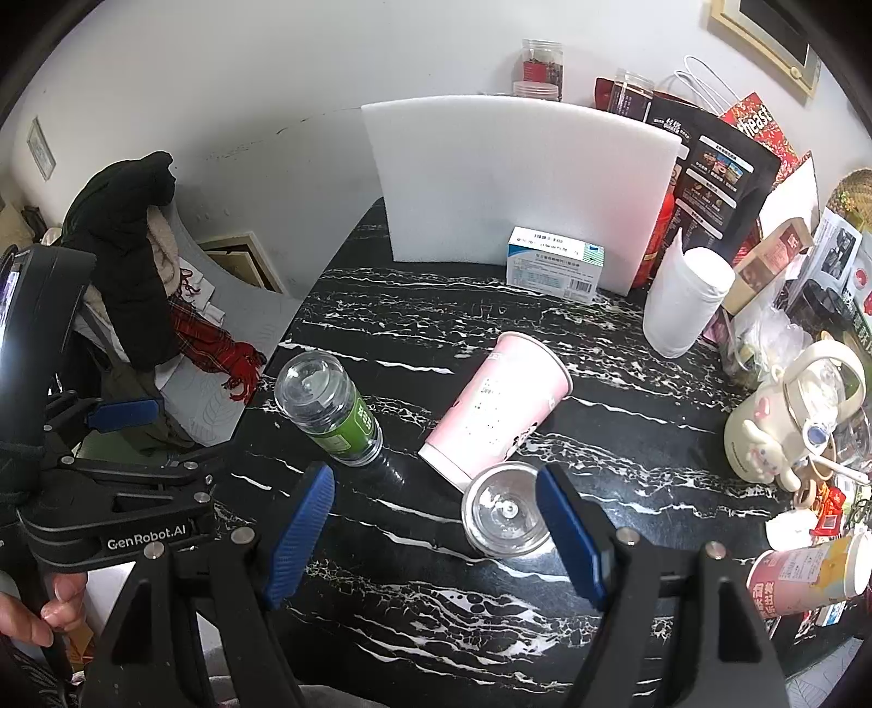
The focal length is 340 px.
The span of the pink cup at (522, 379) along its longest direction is 14.3cm.
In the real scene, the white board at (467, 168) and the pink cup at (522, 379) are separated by 26.8cm, point to point.
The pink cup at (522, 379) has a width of 7.0cm.
